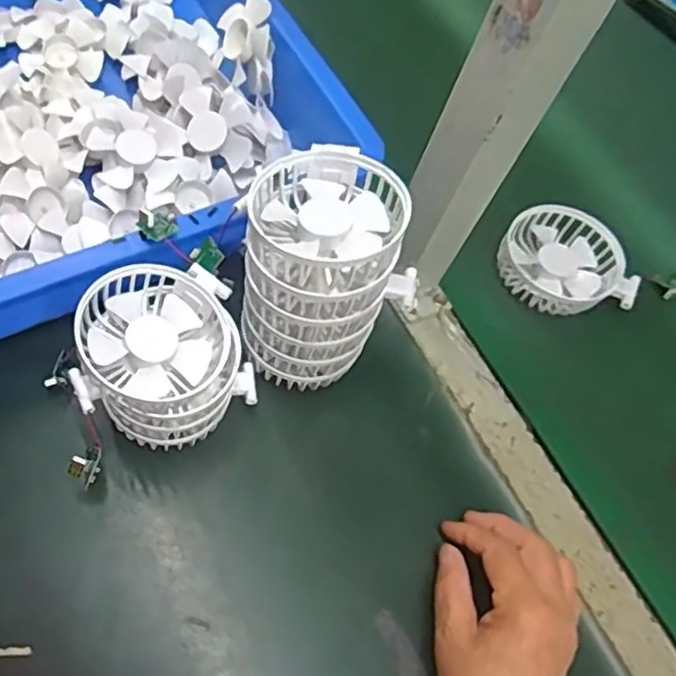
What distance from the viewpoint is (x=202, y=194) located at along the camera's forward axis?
1.636 ft

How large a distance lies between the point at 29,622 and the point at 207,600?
0.113 meters

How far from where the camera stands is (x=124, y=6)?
0.603 m

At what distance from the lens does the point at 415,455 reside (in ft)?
1.566

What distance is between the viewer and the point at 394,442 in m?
0.480

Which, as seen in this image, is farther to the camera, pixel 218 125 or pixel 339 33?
pixel 339 33

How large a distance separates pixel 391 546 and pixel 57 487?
226 mm

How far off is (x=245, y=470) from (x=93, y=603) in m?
0.133

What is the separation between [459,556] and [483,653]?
63 millimetres

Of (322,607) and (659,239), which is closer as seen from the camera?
(322,607)

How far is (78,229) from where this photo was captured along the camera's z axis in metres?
0.466

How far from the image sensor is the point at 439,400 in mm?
499

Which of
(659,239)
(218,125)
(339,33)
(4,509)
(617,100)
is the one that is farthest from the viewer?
(339,33)

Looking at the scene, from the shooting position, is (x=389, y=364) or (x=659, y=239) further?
(x=659, y=239)

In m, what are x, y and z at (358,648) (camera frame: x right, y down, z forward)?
(0.010, 0.197, 0.413)

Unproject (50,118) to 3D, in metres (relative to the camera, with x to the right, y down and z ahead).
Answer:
(-0.231, -0.175, 0.498)

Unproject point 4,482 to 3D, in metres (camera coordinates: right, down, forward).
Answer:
(-0.224, 0.098, 0.401)

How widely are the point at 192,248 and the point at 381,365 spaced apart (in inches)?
6.53

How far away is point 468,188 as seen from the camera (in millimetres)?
442

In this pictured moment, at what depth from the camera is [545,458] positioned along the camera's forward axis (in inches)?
19.46

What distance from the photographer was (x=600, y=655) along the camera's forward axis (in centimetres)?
43.7

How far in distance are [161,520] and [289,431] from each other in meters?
0.110

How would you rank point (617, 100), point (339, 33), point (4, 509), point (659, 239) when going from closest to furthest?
1. point (4, 509)
2. point (659, 239)
3. point (617, 100)
4. point (339, 33)
